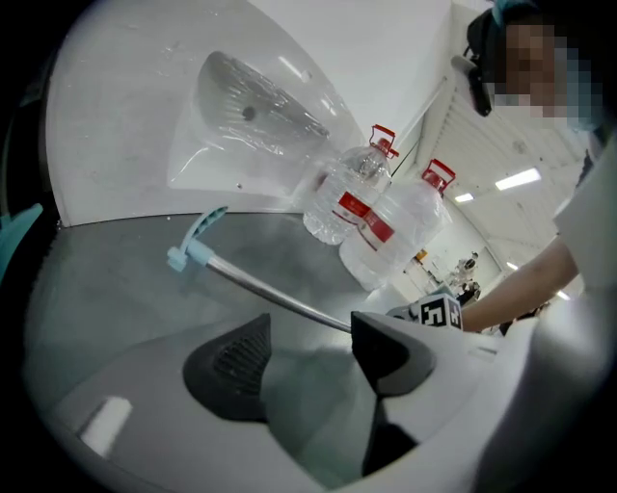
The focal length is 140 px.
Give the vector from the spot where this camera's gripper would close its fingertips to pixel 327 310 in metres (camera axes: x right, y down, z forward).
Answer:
(0.042, 0.136, 0.279)

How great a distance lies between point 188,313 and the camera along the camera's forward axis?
197 mm

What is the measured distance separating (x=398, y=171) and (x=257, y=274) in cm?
443.9

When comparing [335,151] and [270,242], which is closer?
[270,242]

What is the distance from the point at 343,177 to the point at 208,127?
46.7 cm

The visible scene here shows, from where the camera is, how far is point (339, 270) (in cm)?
57.5

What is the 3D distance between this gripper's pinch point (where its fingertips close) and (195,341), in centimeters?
22.8

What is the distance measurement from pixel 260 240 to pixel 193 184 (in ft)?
0.835

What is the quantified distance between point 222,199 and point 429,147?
16.327 feet

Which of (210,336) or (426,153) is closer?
(210,336)

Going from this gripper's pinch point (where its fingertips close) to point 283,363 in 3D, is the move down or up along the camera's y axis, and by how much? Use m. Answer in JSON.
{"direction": "down", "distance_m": 0.173}

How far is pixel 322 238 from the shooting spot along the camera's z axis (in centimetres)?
65.6

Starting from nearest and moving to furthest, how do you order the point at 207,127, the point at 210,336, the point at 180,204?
the point at 210,336 → the point at 207,127 → the point at 180,204

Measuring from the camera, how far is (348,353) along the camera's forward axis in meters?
0.309

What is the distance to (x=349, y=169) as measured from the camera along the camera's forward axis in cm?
51.7

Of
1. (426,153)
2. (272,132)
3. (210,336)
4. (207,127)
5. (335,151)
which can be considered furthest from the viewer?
(426,153)

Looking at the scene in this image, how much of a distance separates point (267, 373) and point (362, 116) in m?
1.289

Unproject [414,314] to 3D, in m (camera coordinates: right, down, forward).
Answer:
(0.219, 0.148, 0.248)

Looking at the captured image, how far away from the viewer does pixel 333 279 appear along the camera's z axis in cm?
50.8

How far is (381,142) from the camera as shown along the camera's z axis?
485 millimetres

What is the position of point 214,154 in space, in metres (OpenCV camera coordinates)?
(-0.247, -0.234, 0.303)

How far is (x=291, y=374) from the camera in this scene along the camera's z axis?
0.217 meters

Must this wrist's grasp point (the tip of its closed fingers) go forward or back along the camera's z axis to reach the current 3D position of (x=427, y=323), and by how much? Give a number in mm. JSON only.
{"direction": "forward", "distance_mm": 100}

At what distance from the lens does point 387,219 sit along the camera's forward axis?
1.566ft

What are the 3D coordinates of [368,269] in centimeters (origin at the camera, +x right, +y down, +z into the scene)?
(23.0, 9.8, 53.6)

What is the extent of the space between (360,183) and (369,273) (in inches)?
13.88
